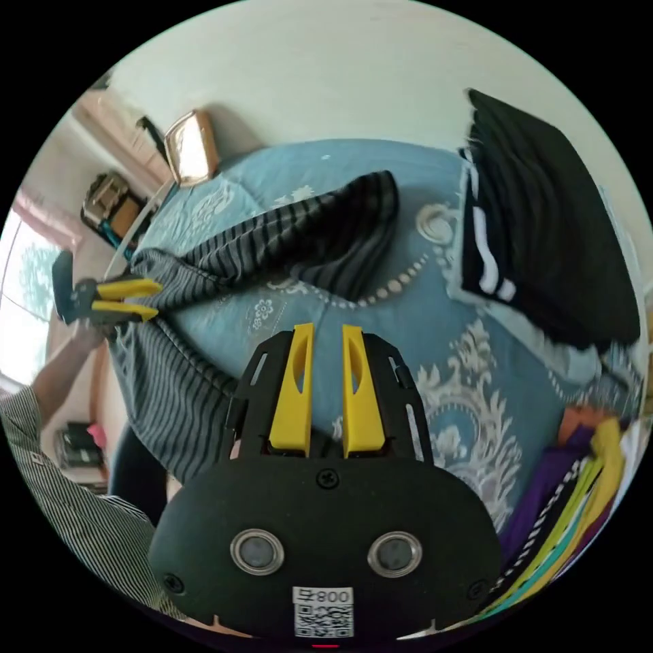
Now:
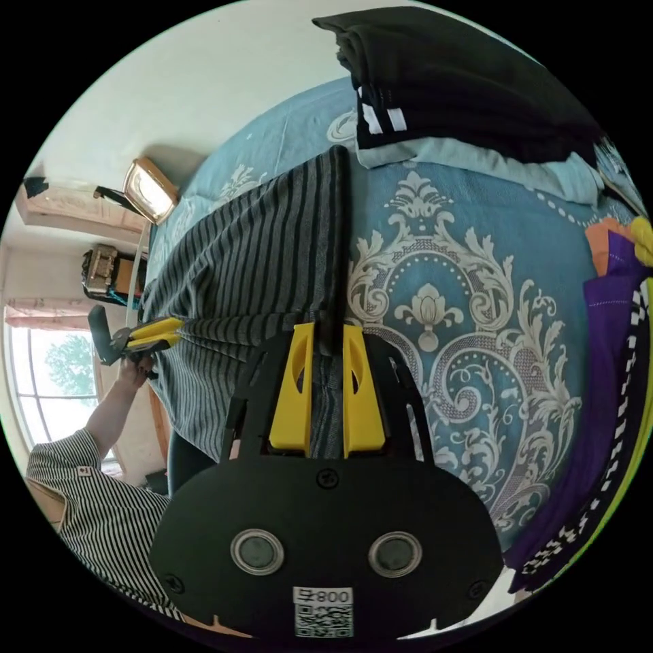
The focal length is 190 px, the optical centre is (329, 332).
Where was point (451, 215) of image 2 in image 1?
[490, 376]
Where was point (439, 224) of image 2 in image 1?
[480, 382]
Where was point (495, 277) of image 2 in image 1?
[495, 432]
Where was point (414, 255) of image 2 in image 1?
[455, 402]
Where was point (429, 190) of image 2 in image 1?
[485, 347]
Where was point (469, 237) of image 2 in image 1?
[493, 397]
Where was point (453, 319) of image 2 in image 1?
[459, 453]
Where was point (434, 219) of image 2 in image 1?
[479, 375]
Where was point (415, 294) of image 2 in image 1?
[443, 429]
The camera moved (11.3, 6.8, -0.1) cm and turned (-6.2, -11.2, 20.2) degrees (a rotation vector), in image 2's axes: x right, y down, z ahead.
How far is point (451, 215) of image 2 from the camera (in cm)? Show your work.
Match in image 1: (490, 376)
Lens distortion: too large to triangulate
Depth: about 13.5 cm
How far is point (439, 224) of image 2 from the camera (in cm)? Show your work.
Match in image 1: (480, 382)
Lens distortion: too large to triangulate
Depth: about 14.1 cm
